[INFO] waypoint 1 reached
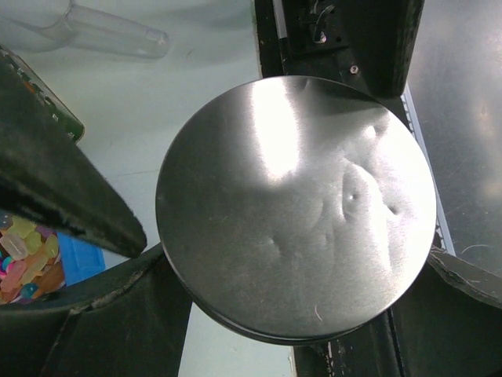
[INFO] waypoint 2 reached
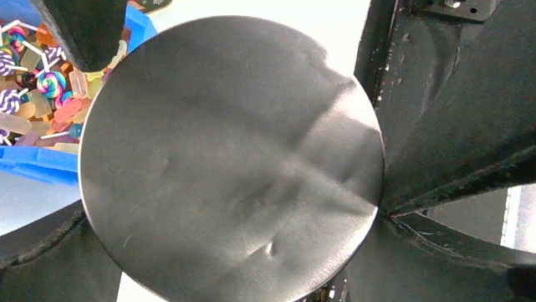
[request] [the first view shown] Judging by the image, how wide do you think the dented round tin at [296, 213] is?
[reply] about 7.9cm
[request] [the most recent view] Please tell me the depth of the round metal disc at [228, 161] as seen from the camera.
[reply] about 9.3cm
